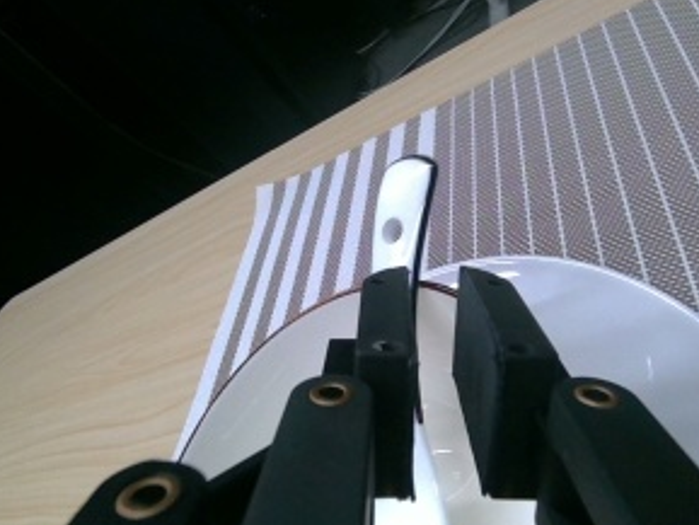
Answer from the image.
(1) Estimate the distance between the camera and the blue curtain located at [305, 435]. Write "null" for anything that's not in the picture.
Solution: null
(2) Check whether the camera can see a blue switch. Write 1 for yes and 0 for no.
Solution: 0
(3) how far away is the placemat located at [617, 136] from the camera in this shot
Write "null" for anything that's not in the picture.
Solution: 22.5 centimeters
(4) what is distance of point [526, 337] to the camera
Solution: 7.7 centimeters
